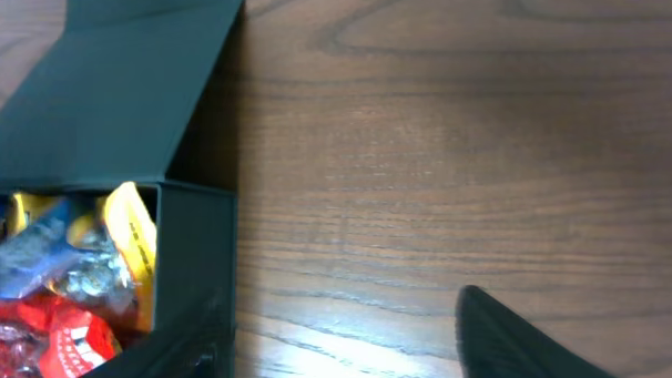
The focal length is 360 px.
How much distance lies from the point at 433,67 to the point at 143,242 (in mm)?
224

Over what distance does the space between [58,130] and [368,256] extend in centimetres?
24.5

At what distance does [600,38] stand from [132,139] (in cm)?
31.1

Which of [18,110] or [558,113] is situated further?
[18,110]

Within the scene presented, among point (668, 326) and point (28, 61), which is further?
point (28, 61)

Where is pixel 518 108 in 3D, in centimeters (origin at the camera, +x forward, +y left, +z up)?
(23.4, -12.0, 5.3)

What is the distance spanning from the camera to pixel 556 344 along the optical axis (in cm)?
6.3

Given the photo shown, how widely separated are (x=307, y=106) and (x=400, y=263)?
0.135 metres

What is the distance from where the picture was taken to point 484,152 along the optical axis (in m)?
0.238

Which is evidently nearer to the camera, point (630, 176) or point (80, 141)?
point (630, 176)

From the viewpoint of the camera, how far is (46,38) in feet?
1.186

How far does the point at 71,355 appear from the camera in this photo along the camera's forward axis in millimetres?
209

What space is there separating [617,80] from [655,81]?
0.066ft

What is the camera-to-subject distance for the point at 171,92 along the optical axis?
25.6cm

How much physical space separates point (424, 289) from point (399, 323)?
28 mm

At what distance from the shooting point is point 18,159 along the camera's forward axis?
0.842 feet

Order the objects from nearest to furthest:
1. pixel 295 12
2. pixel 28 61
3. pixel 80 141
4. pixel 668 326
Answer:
pixel 668 326, pixel 80 141, pixel 295 12, pixel 28 61

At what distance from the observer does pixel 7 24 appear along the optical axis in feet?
1.243

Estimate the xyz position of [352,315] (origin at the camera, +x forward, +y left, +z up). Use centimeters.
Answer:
(25.2, -1.1, -8.8)

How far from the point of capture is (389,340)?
0.243m

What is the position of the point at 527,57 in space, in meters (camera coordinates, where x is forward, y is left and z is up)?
(0.236, -0.127, 0.088)

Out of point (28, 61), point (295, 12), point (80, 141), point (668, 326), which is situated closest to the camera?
point (668, 326)

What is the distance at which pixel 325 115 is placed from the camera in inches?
10.66
